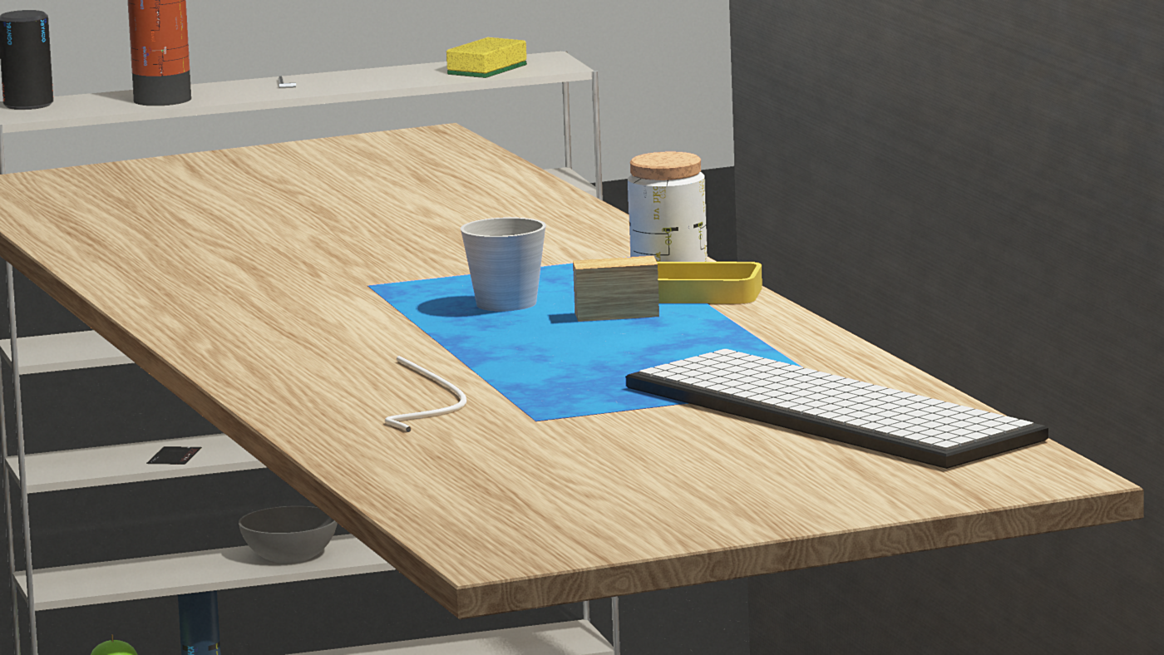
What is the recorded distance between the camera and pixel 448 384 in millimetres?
5006

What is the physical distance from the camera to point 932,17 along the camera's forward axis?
5774 mm

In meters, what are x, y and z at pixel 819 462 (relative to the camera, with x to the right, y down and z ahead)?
(0.214, 0.122, 4.704)

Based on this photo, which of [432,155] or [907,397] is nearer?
[907,397]

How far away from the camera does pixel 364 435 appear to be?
4.856 metres

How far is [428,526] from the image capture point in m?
4.550

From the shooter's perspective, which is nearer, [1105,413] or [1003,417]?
[1003,417]

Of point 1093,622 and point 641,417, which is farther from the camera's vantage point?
point 1093,622

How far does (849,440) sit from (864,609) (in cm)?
143.5

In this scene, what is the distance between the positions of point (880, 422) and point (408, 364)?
55.3 cm

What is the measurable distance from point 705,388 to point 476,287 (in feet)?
1.528

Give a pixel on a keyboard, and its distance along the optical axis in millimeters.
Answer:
(838, 408), 4816 millimeters

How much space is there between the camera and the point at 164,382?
5172 millimetres

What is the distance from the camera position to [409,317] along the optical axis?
5.293m

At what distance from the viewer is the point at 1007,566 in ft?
18.910

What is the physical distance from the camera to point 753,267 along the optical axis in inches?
210.99

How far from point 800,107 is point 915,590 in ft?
1.955

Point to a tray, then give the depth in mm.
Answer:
[708,282], 5295 mm

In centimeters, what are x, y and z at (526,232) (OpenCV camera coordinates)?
(-5.7, -9.7, 534.4)
